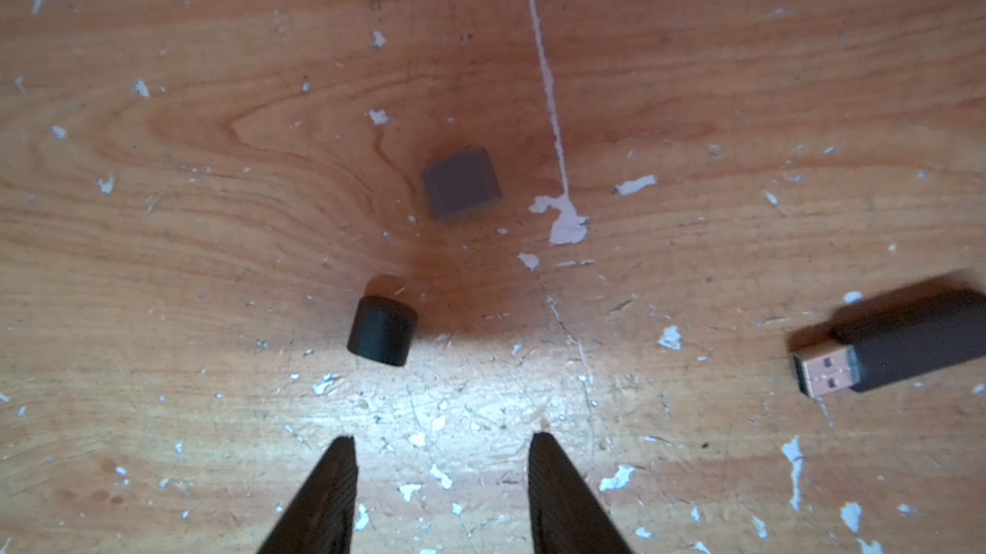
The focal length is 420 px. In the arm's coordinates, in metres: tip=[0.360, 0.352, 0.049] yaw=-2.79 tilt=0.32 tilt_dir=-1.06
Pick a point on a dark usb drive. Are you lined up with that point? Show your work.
Dark usb drive: pixel (923, 351)
Going straight down, the gripper lands at: (454, 384)
Error right in the picture: about 0.127 m
Error up in the picture: about 0.015 m
Picture right, in the arm's axes = (cos(yaw), sin(yaw)) = (cos(-2.79), sin(-2.79)) = (-0.939, -0.344)
Picture up, in the arm's axes = (-sin(yaw), cos(yaw)) = (0.344, -0.939)
Move = error right * picture right + error up * picture up = 0.127 * (-0.939, -0.344) + 0.015 * (0.344, -0.939) = (-0.114, -0.058) m
Target = tip + move = (0.360, 0.352) + (-0.114, -0.058) = (0.246, 0.294) m
Length of the move = sqrt((-0.114)^2 + (-0.058)^2) = 0.128 m
Lined up (within 0.02 m)? 0.128 >= 0.02, so no
